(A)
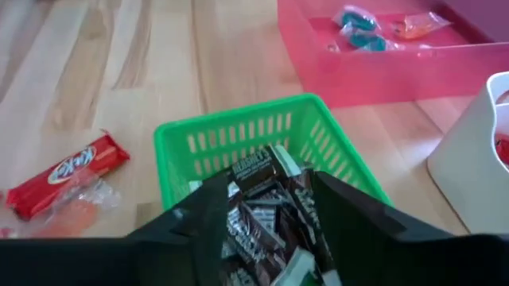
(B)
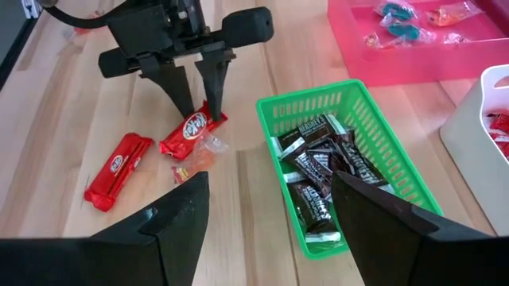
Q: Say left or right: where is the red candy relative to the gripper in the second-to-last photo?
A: left
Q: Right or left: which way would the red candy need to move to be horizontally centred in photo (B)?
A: right
